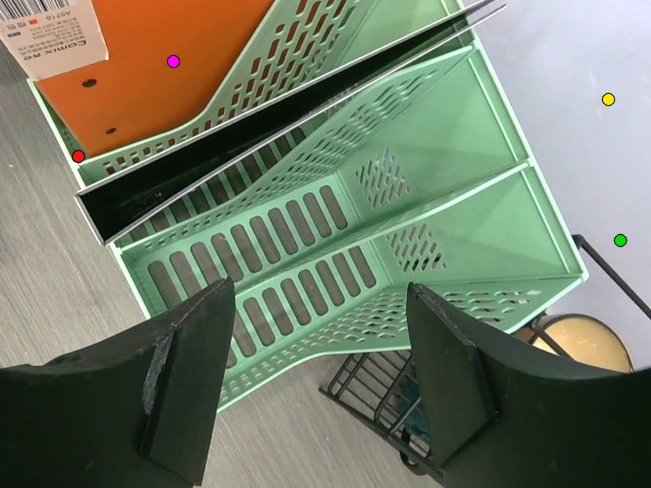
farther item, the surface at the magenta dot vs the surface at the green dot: the surface at the green dot
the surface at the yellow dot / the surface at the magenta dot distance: 39.2cm
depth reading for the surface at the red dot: 34.6cm
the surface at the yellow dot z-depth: 38.0cm
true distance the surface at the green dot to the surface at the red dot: 55.1cm
